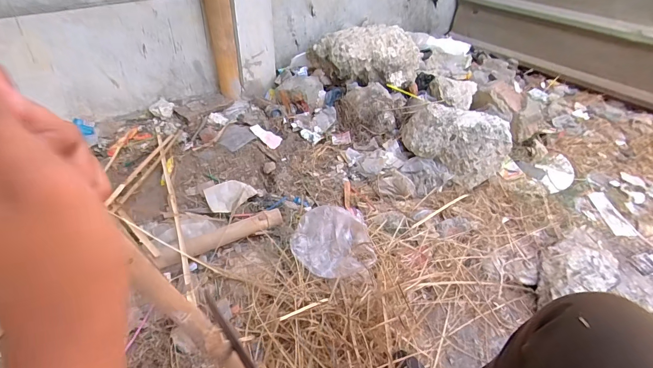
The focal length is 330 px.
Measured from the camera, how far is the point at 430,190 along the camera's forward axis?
1.121m

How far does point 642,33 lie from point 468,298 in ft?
4.353

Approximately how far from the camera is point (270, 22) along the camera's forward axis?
4.426 feet

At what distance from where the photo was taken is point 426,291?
863 millimetres

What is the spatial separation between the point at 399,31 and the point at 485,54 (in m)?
0.725

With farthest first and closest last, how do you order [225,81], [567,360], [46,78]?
1. [225,81]
2. [46,78]
3. [567,360]

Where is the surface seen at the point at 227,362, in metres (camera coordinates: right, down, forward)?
(-0.124, 0.224, 0.420)

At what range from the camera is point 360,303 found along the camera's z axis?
2.432 feet

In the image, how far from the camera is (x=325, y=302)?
768 millimetres

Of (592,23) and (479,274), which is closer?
(479,274)

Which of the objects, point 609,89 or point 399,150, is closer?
point 399,150

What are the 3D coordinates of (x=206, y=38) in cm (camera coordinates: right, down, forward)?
(-45.7, -55.7, 127.9)

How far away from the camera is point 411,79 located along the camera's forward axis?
137.1 centimetres

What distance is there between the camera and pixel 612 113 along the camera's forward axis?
4.882 feet

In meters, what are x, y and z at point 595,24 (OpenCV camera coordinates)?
(1.167, -0.691, 1.449)

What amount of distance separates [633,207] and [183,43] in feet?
5.486

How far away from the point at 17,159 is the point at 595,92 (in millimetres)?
2009

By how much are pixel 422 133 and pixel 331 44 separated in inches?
21.74

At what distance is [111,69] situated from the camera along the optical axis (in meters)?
1.154

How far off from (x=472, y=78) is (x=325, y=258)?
1.141 meters

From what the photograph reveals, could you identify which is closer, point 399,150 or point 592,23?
point 399,150

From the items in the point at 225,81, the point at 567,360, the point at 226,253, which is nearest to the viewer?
the point at 567,360

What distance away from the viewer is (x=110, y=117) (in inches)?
48.59
